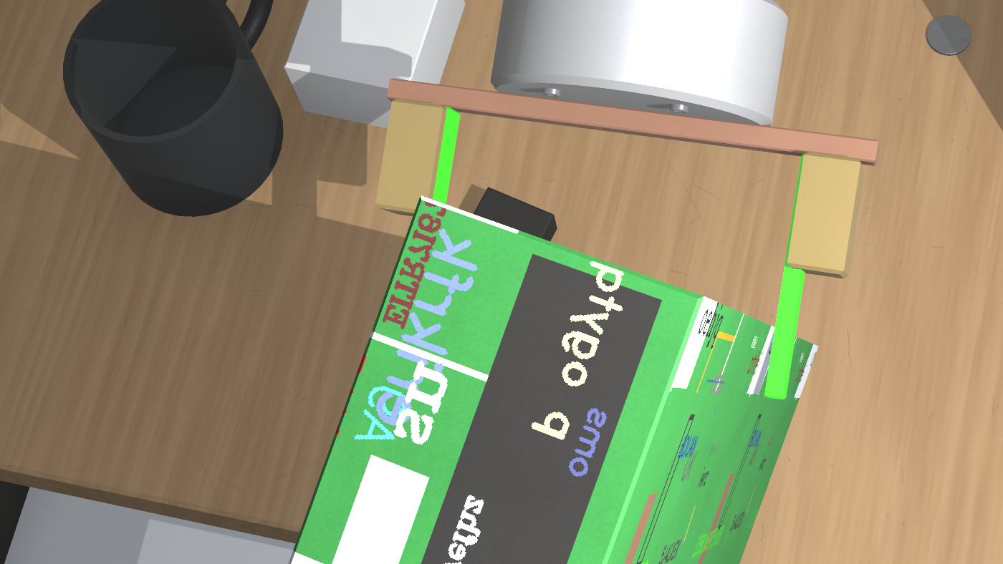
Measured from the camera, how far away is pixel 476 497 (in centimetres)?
37.7

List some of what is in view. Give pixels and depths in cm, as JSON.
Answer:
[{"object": "coin", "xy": [948, 35], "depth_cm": 85.8}]

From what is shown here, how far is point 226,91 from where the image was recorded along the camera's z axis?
0.804 m

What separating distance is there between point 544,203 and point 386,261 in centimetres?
7.4

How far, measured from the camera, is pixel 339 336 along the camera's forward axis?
33.09 inches

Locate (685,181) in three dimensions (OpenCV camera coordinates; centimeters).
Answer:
(8.1, -4.4, 84.8)

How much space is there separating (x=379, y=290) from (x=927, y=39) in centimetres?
26.8

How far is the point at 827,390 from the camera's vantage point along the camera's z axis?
31.72 inches

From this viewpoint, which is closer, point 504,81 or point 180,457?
point 504,81

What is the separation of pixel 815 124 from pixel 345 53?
0.209 m

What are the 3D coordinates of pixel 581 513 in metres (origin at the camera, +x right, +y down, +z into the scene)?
(0.015, 0.045, 0.371)

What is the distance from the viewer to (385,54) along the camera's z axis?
839 mm

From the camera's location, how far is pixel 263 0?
872mm

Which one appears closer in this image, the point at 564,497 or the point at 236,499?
the point at 564,497

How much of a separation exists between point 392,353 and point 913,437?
0.457 meters

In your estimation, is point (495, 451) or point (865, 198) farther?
point (865, 198)

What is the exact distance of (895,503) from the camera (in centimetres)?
78.5

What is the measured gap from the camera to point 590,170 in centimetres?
85.6
